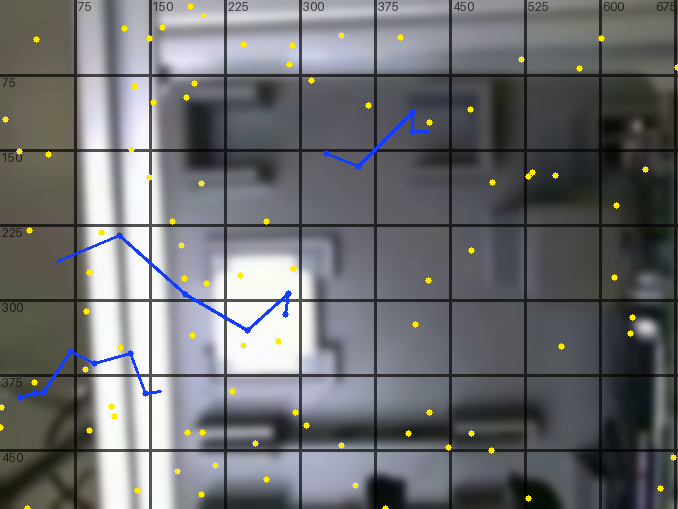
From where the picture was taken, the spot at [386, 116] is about 0.371 m away.
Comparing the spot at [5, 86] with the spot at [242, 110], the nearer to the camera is the spot at [242, 110].
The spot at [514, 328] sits 0.367 m from the camera.
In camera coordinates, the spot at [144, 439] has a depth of 0.388 m.
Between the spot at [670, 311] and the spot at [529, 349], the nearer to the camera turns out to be the spot at [670, 311].
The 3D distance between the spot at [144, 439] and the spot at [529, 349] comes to 0.178 m.
